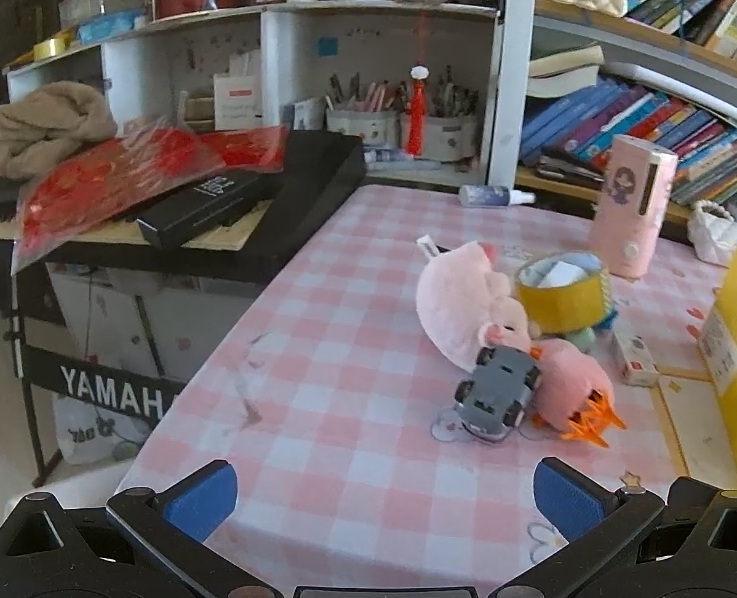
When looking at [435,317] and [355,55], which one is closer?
[435,317]

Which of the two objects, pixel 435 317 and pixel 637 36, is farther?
pixel 637 36

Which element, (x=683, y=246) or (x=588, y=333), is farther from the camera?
(x=683, y=246)

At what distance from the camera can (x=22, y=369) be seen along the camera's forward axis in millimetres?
952

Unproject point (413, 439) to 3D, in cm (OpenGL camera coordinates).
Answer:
(2.9, -9.1, -28.8)

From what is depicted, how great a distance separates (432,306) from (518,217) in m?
0.355

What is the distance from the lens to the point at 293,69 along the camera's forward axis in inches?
32.78

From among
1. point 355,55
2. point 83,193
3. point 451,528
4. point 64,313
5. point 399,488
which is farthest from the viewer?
point 64,313

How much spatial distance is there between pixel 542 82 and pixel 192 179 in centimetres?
53.4

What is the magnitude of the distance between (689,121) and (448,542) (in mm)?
771

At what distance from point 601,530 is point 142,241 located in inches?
22.21

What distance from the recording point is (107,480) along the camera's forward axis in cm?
88.4

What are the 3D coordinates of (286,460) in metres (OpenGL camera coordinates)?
(-0.052, -0.099, -0.271)

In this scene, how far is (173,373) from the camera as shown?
1205 millimetres

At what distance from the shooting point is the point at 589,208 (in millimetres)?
681

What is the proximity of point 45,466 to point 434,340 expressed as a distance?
1.285 m

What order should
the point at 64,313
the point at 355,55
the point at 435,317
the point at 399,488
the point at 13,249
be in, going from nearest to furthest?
the point at 399,488 → the point at 435,317 → the point at 13,249 → the point at 355,55 → the point at 64,313

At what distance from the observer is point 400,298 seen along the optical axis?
0.435 metres

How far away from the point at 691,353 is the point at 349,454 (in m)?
0.349

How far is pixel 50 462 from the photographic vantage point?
41.76 inches

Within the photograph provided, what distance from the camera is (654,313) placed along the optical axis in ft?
1.425

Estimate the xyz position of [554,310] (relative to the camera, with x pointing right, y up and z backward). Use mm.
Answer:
(154, -7, -361)

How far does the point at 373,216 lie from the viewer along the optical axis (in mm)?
612
